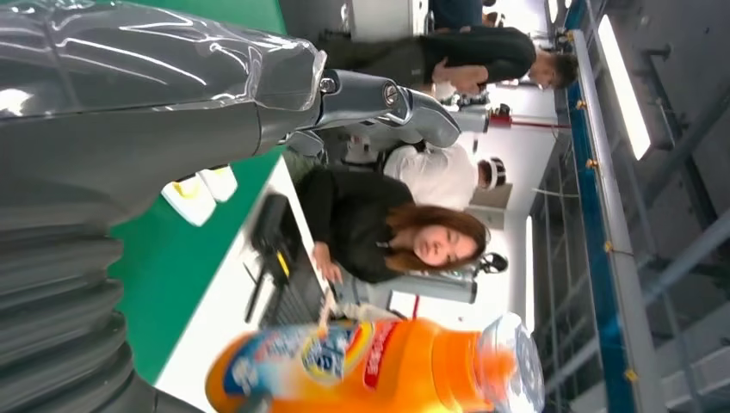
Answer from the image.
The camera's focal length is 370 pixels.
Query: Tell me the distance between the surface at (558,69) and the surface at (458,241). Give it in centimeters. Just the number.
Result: 115.2
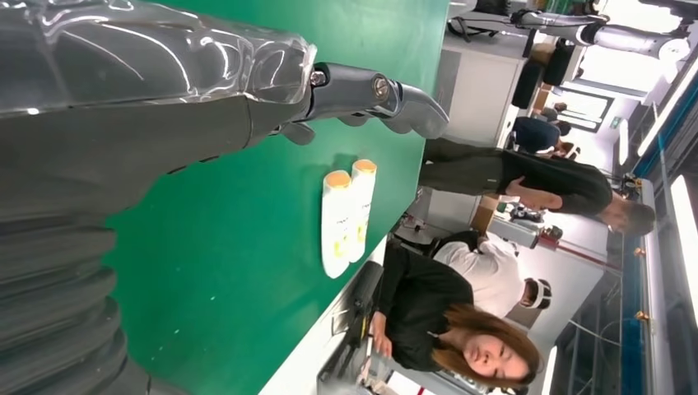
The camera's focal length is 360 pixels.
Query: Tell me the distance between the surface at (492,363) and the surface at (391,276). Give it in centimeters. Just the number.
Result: 35.5
